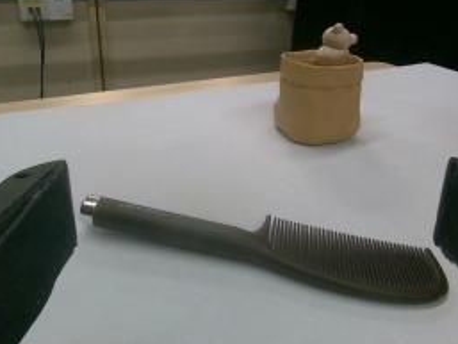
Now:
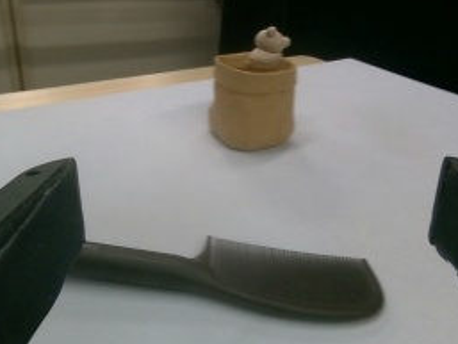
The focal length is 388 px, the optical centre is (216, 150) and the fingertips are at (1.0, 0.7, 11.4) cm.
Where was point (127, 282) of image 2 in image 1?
[189, 247]
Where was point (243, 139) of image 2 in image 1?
[307, 134]
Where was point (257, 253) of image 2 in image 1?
[314, 234]
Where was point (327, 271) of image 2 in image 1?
[386, 256]
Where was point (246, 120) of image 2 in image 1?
[311, 114]
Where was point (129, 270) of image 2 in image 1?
[191, 235]
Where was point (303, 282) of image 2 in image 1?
[361, 263]
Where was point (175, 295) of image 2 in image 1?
[235, 264]
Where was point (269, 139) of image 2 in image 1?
[334, 134]
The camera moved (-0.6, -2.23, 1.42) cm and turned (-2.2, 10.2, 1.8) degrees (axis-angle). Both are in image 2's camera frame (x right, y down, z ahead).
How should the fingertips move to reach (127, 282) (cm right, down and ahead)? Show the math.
Match in image 1: (189, 247)
Lens distortion: small
With the camera's turn undone = (189, 247) rotated by (2.2, -10.2, -1.8) degrees = (121, 236)
Shift in y = 236 - 282 = -46 px
Pixels from centre = 236 - 150 = 86 px
Depth = (focal length * move down - pixels from centre * move ahead) / shift = (388 * (-2.23) - 86 * 1.42) / (-46) = (-865.24 - 122.12) / (-46) = -987.36 / (-46) = 21.5 cm
Right of the camera = (x - centre x) * depth / focal length = (127 - 216) * 21.5 / 388 = -4.9 cm
Down from the camera = (y - centre y) * depth / focal length = (282 - 150) * 21.5 / 388 = 7.3 cm
Offset = (right, down, depth) - fingertips = (-4.9, 7.3, 21.5) - (1.0, 0.7, 11.4) = (-5.9, 6.6, 10.1) cm
Between the fingers? no
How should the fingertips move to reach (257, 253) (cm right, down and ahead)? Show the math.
Match in image 1: (314, 234)
Lens distortion: small
With the camera's turn undone = (314, 234) rotated by (2.2, -10.2, -1.8) degrees = (245, 214)
Shift in y = 214 - 253 = -39 px
Pixels from centre = 214 - 150 = 64 px
Depth = (focal length * move down - pixels from centre * move ahead) / shift = (388 * (-2.23) - 64 * 1.42) / (-39) = (-865.24 - 90.88) / (-39) = -956.12 / (-39) = 24.5 cm
Right of the camera = (x - centre x) * depth / focal length = (257 - 216) * 24.5 / 388 = 2.6 cm
Down from the camera = (y - centre y) * depth / focal length = (253 - 150) * 24.5 / 388 = 6.5 cm
Offset = (right, down, depth) - fingertips = (2.6, 6.5, 24.5) - (1.0, 0.7, 11.4) = (1.6, 5.8, 13.1) cm
Between the fingers? no
